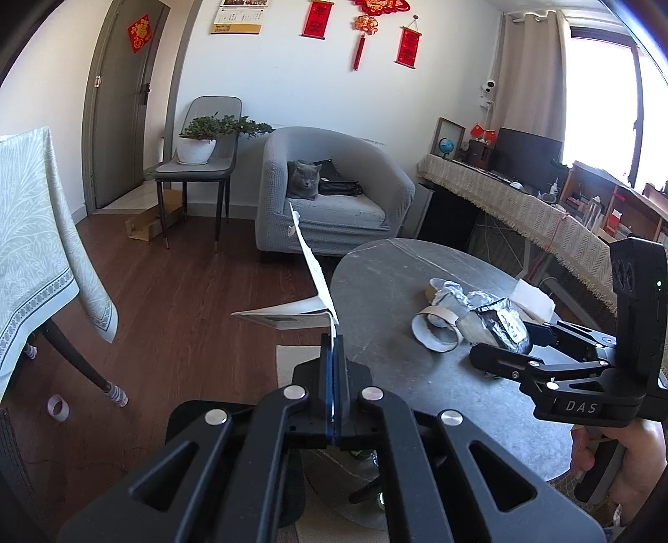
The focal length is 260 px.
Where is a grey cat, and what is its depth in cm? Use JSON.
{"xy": [302, 174], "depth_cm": 99.1}
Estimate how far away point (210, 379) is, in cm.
68.0
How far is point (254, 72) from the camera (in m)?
1.138
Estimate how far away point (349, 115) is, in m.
1.405
